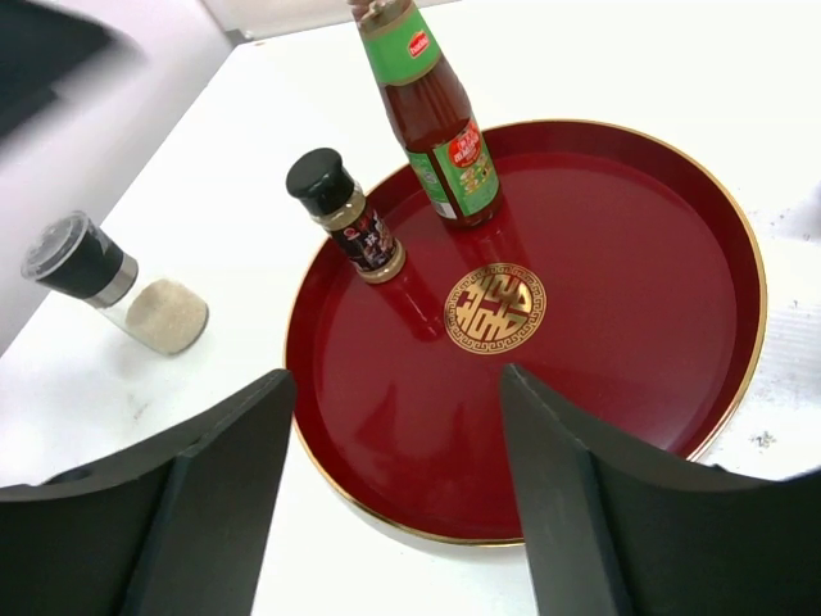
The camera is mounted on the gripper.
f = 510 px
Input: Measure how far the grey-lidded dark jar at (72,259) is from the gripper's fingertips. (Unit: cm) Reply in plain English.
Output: The distance separating the grey-lidded dark jar at (72,259) from the fingertips is 31.8cm.
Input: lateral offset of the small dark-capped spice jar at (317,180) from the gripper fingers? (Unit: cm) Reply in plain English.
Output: The side-to-side move that centers the gripper on the small dark-capped spice jar at (317,180) is 5.2cm to the left.
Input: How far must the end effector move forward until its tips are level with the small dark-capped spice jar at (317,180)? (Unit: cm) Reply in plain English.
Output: The axial distance from the jaws to the small dark-capped spice jar at (317,180) is 18.0cm.
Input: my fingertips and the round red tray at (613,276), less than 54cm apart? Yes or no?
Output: Yes.
